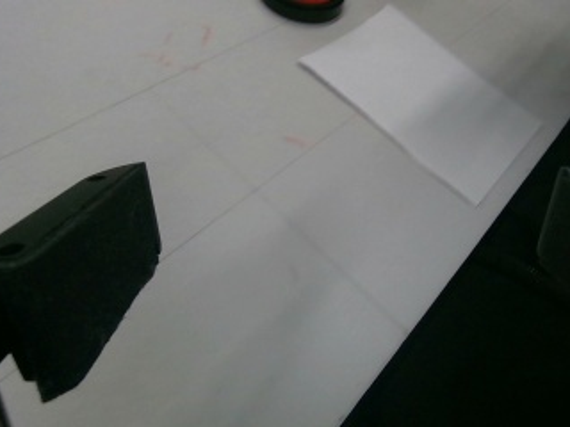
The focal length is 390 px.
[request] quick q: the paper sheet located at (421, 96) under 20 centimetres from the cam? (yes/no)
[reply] No.
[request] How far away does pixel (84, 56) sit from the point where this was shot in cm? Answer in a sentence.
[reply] The camera is 23.9 centimetres from pixel (84, 56).
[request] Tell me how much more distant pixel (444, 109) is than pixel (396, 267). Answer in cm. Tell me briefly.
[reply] About 6.3 centimetres further away.
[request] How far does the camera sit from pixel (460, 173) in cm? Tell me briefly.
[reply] Around 23.6 centimetres.
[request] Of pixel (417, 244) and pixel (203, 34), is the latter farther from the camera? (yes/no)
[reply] Yes.
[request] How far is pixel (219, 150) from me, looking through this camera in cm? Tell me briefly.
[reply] Somewhere near 22.0 centimetres.
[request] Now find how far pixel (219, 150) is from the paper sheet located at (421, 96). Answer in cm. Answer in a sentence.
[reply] That's roughly 14.7 centimetres.
